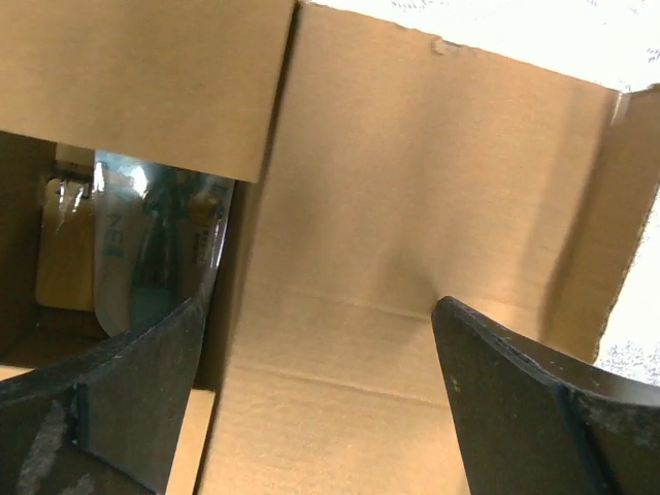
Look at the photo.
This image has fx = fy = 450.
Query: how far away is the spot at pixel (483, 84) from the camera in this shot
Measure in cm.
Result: Around 14.4cm
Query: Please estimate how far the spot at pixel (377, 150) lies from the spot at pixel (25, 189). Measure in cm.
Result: Around 20.0cm
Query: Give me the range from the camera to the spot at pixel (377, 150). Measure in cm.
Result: Around 14.6cm
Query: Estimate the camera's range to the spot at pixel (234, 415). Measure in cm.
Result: Around 15.6cm
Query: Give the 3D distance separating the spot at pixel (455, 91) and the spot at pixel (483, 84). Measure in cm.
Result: Around 0.9cm
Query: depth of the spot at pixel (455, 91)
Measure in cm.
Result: Around 14.3cm
